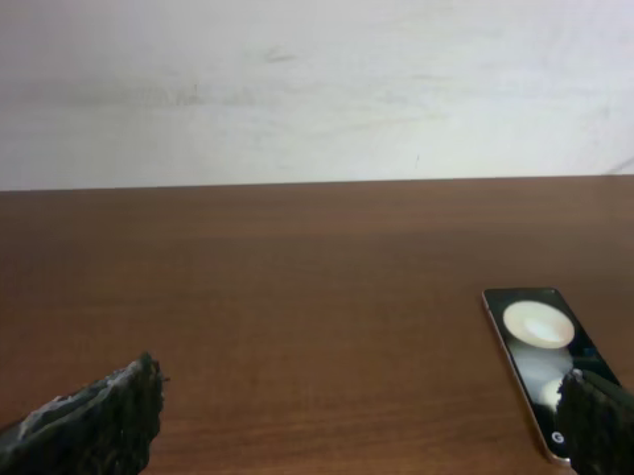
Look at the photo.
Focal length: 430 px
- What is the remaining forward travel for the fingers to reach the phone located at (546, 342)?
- ~19 cm.
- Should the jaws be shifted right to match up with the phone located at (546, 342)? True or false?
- True.
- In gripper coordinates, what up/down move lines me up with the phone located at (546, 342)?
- Down by 15 cm.
